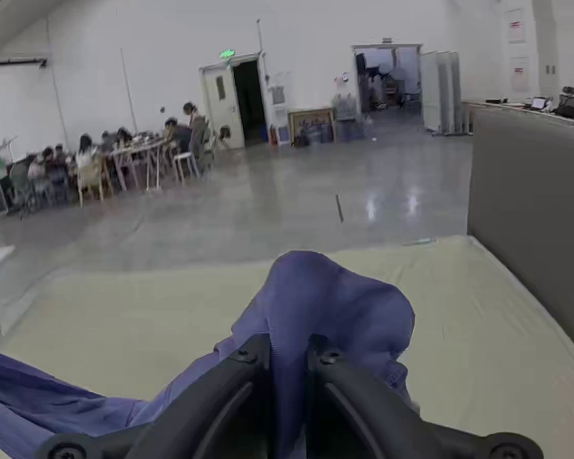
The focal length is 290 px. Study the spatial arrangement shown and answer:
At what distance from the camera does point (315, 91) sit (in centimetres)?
628.0

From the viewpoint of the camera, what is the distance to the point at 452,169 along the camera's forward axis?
3.579 metres

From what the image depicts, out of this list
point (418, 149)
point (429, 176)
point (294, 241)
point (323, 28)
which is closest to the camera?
point (294, 241)

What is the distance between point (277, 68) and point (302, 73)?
0.582 metres

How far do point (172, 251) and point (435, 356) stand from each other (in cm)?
232.3

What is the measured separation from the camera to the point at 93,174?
4384 mm

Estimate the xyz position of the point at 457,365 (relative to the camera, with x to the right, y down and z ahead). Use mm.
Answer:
(399, 323, 571)

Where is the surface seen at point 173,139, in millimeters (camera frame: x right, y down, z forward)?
(-2022, -1584, 4824)

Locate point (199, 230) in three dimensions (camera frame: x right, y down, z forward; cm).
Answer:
(-86.6, 1.1, 284.2)

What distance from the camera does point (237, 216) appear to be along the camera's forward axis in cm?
306.9

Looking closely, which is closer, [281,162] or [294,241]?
[294,241]

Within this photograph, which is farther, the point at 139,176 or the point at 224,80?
the point at 224,80

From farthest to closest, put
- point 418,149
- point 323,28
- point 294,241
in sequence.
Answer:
point 323,28 → point 418,149 → point 294,241

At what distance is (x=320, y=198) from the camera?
126.41 inches

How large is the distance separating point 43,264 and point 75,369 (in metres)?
2.870

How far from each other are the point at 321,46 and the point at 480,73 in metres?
4.159

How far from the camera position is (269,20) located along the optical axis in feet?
18.153

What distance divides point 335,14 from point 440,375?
7.168m

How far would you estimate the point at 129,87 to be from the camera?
6.150m

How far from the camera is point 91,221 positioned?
144.81 inches

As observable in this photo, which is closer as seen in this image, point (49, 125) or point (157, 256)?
point (157, 256)

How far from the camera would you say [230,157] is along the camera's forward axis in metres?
6.129

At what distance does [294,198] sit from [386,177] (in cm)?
128.7
